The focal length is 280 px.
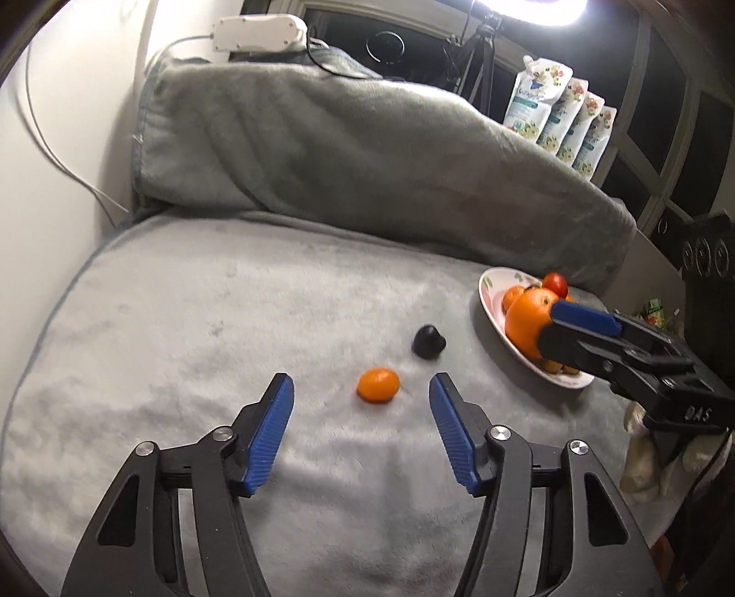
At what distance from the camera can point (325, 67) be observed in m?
0.21

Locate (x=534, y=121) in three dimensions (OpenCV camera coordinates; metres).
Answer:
(0.340, -0.360, 0.390)

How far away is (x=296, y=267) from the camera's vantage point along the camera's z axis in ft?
0.90

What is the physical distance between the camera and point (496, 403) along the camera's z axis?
212mm

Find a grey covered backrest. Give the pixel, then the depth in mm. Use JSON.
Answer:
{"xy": [368, 152], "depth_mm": 273}

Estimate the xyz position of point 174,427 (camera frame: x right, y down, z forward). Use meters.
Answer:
(-0.116, 0.076, 0.134)

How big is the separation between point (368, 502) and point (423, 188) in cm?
31.0

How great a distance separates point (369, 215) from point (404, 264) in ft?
0.25

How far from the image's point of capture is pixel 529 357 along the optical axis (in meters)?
0.23

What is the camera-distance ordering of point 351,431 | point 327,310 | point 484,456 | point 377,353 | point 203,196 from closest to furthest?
point 484,456
point 351,431
point 377,353
point 327,310
point 203,196

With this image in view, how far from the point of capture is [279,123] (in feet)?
0.81

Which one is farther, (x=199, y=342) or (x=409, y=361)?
(x=409, y=361)

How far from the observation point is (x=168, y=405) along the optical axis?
0.14 meters

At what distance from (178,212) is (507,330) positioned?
39.8 centimetres

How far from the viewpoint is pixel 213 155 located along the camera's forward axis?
265 mm

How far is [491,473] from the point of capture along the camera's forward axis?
0.06 metres

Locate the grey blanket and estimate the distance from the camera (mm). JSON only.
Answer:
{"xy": [183, 331], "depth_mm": 189}

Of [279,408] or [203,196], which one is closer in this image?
[279,408]

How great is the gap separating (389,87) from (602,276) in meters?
0.53
